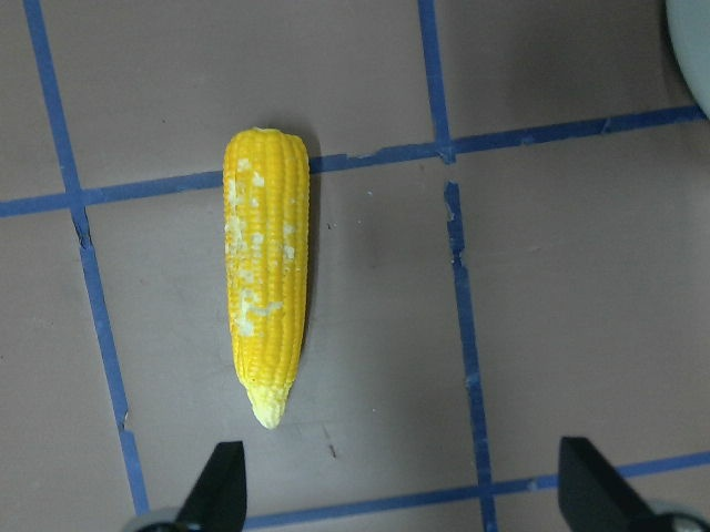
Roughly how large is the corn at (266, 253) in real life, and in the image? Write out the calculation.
Actual size ~ 18.1 cm
Opposite edges: (266, 130), (266, 427)
Apparent size = 427 - 130 = 297 px
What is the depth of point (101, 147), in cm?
32.3
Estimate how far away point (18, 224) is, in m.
0.329
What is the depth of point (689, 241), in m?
0.338
